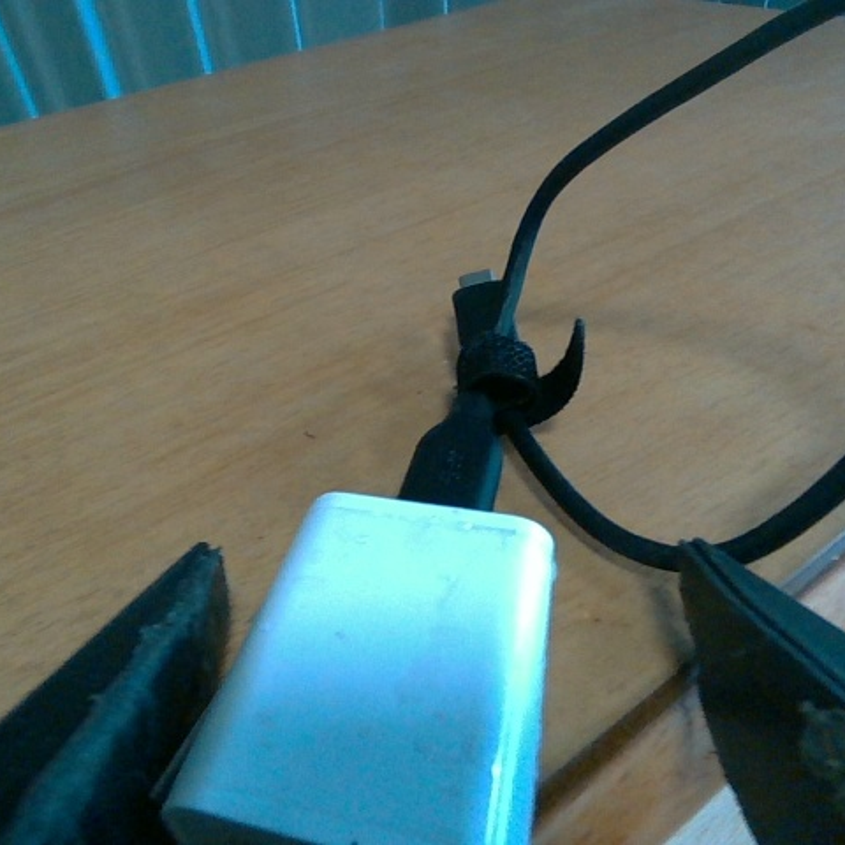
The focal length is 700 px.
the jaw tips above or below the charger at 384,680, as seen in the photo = Above.
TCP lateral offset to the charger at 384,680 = 8 mm to the left.
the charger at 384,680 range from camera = 81 mm.
